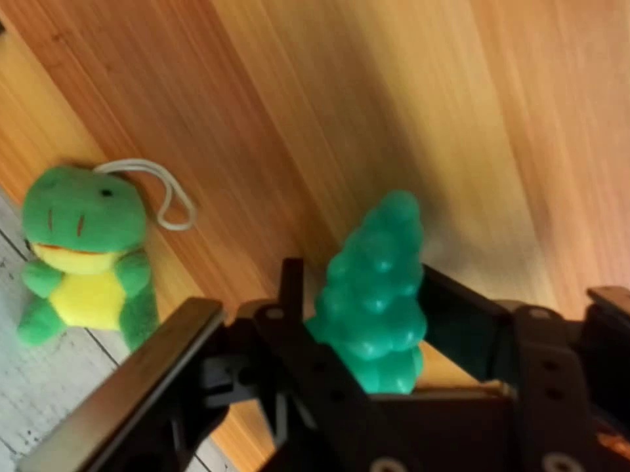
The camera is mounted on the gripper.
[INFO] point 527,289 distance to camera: 7 in
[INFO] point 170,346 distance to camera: 4 in
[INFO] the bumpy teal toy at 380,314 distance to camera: 5 in
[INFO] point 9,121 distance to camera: 6 in
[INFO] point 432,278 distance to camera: 6 in
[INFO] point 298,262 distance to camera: 6 in
